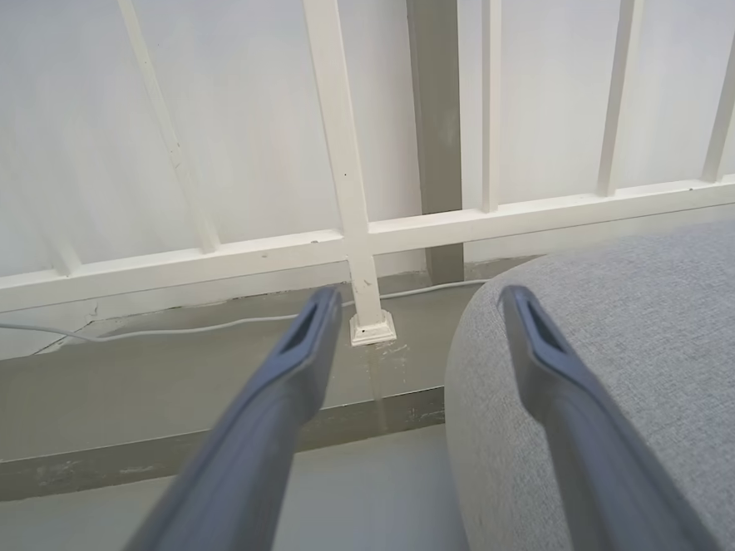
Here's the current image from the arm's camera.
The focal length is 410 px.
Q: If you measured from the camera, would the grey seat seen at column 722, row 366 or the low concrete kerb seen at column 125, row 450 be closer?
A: the grey seat
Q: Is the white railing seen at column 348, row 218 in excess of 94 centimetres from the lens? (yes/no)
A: no
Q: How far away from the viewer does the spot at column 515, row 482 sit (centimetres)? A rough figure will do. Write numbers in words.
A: twenty-one centimetres
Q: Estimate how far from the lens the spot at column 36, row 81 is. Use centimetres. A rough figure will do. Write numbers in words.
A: sixty-nine centimetres
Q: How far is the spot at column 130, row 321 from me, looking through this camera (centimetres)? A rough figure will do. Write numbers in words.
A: eighty-four centimetres
